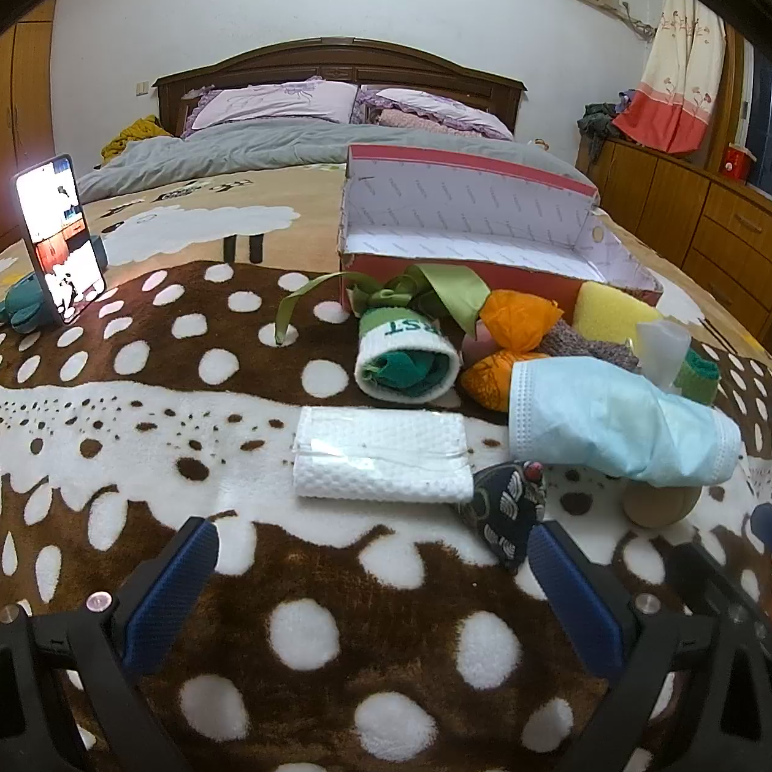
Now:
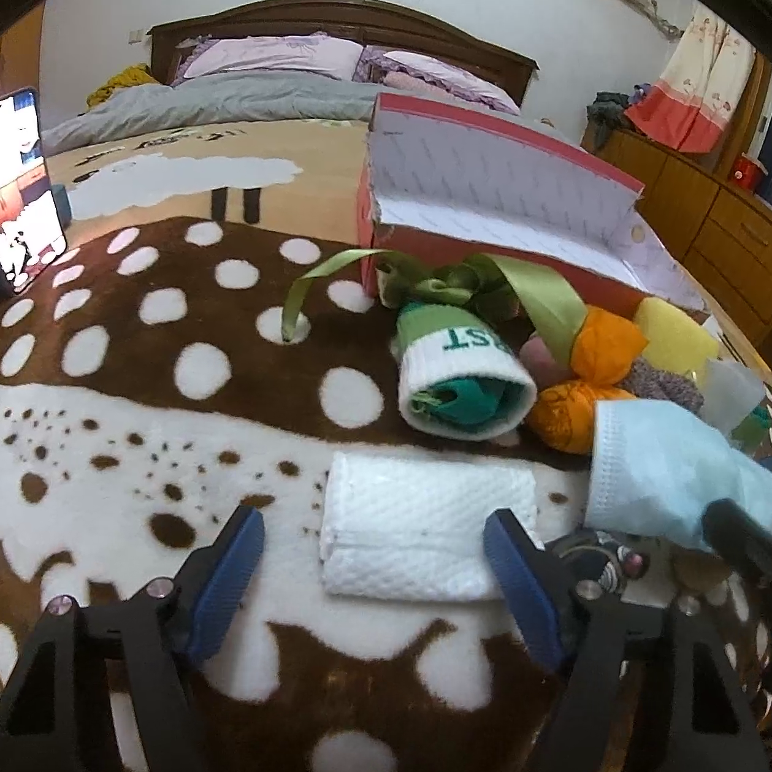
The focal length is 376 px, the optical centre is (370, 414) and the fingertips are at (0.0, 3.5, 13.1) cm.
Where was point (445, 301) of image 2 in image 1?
[393, 304]
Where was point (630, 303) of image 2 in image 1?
[571, 290]
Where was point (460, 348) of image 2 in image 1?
[396, 333]
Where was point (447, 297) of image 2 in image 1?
[393, 300]
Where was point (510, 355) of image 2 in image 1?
[437, 335]
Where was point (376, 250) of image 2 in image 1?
[339, 272]
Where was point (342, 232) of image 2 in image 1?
[327, 264]
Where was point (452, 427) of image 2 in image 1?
[396, 391]
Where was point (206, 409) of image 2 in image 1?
[220, 390]
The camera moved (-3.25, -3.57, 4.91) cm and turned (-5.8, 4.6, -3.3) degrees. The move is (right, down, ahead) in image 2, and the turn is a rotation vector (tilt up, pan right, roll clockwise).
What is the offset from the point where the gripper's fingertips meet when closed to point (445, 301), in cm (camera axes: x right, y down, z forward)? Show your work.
Match in image 1: (393, 304)
Lens distortion: small
Without the rotation = (393, 304) rotated by (5.8, -4.6, 3.3) degrees = (371, 262)
Parallax in x = 371 − 445 = -74 px
Pixels from centre = 371 − 370 = 1 px
Depth = (focal length × move right − pixels from centre × move ahead) ÷ parallax = (376 × (-3.25) − 1 × 4.91) ÷ (-74) = (-1222 − 4.91) ÷ (-74) = -1226.91 ÷ (-74) = 16.6 cm
Right of the camera ≈ 3.4 cm
Down from the camera ≈ -5.2 cm
From the fingertips = (right, down, depth) − fingertips = (3.4, -5.2, 16.6) − (0.0, 3.5, 13.1) = (3.4, -8.7, 3.5) cm
Would closing now pinch that exact spot? no
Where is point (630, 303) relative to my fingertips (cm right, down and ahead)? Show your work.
Match in image 1: (571, 290)
Lens distortion: too large to triangulate
Estimated depth ≈ 19.1 cm
Right of the camera ≈ 16.6 cm
Down from the camera ≈ -7.1 cm
From the fingertips = (right, down, depth) − fingertips = (16.6, -7.1, 19.1) − (0.0, 3.5, 13.1) = (16.6, -10.6, 6.0) cm
Would closing now pinch that exact spot? no
